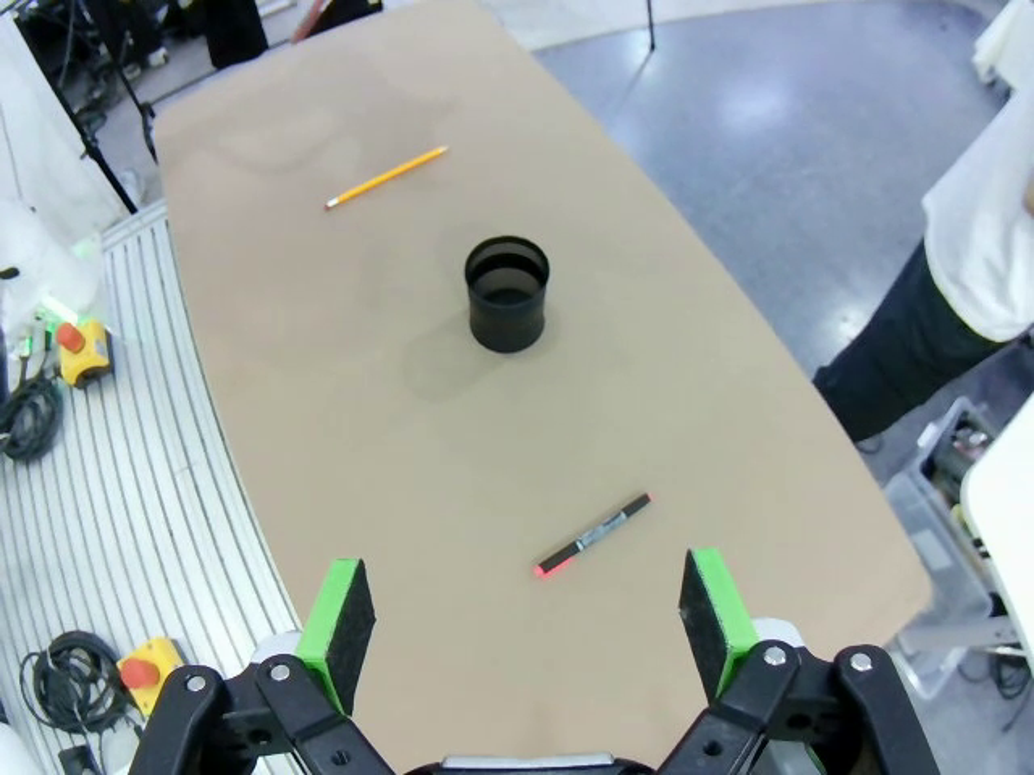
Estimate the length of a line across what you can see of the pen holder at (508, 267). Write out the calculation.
True size ≈ 12.1 cm
Edges: (507, 236), (507, 352)
Size in the image = 352 - 236 = 116 px
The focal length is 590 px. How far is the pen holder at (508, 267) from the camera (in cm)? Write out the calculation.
Depth = focal length * true size / size in the image = 590 * 12.1 / 116 = 61.5 cm
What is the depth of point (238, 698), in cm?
9.0
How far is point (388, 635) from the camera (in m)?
0.52
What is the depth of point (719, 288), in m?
0.66
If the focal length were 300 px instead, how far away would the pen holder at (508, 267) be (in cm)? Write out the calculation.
Depth = focal length * true size / size in the image = 300 * 12.1 / 116 = 31.3 cm
